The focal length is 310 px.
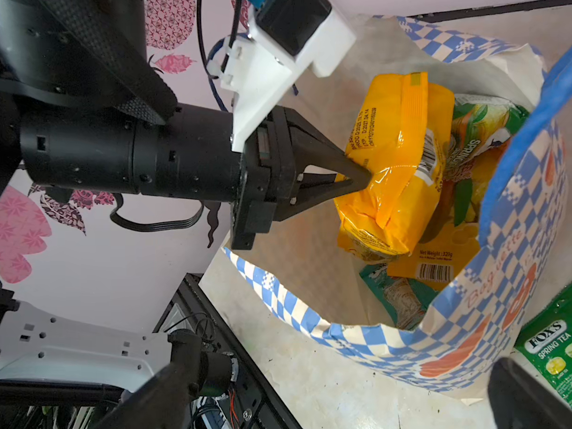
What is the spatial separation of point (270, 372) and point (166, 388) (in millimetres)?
491

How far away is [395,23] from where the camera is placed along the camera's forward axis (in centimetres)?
26.2

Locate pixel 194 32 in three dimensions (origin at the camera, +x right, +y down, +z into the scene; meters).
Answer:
(-0.185, -0.359, 0.691)

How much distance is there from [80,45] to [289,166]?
0.105 metres

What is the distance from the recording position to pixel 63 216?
2.218ft

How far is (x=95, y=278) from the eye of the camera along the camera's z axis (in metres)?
0.740

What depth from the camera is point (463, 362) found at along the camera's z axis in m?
0.182

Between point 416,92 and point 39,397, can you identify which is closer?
point 416,92

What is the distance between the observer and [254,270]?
0.257m

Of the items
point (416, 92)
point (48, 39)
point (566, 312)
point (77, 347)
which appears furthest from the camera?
point (77, 347)

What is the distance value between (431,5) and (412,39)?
50.4cm

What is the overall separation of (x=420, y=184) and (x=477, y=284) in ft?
0.288

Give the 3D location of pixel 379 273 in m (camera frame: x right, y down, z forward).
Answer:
(0.135, 0.077, 0.434)

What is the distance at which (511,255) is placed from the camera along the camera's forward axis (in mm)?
164

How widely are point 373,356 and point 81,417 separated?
35.62 inches

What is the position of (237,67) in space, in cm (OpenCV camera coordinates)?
(-2.6, -7.9, 18.4)

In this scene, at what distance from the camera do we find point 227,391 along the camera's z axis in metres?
0.564

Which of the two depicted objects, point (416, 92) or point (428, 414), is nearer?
point (416, 92)

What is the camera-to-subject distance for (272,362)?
0.547 meters

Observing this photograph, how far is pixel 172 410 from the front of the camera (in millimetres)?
92

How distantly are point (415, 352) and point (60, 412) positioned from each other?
1.052m

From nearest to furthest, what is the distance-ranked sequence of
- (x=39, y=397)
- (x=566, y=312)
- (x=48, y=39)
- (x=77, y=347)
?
(x=48, y=39) < (x=566, y=312) < (x=77, y=347) < (x=39, y=397)
